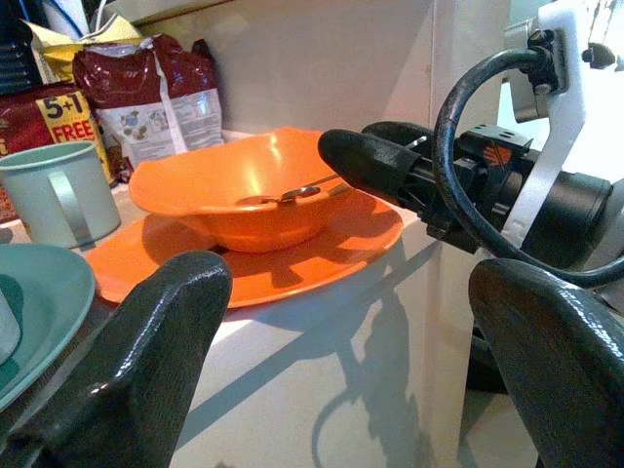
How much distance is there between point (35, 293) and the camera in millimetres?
243

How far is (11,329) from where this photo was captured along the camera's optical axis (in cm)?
20.6

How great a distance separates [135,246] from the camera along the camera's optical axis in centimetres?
31.0

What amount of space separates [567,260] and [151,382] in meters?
0.172

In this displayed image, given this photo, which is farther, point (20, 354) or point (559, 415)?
point (20, 354)

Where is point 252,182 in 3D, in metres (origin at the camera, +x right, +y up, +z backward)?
(-0.060, 0.047, -0.364)

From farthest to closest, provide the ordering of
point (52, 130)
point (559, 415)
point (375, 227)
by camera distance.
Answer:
point (52, 130)
point (375, 227)
point (559, 415)

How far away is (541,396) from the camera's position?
2.94 inches

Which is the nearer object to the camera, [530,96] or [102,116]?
[530,96]

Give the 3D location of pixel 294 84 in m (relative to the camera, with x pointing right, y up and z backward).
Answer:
(-0.025, 0.169, -0.445)

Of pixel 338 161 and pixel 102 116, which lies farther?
pixel 102 116

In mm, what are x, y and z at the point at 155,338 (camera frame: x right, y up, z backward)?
(-27, -17, -65)

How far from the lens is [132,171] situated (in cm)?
49.4

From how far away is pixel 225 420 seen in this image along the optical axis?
258 millimetres

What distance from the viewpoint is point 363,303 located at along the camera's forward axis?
328 mm

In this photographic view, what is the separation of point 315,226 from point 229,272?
0.581 feet

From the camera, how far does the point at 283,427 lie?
12.00 inches

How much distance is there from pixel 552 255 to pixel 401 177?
0.242ft

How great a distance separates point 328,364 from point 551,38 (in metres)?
0.261

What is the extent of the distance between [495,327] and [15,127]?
50.1cm

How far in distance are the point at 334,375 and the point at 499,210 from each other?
0.705ft

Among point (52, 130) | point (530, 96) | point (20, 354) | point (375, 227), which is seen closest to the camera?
point (530, 96)

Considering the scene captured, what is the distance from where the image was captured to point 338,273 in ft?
0.761
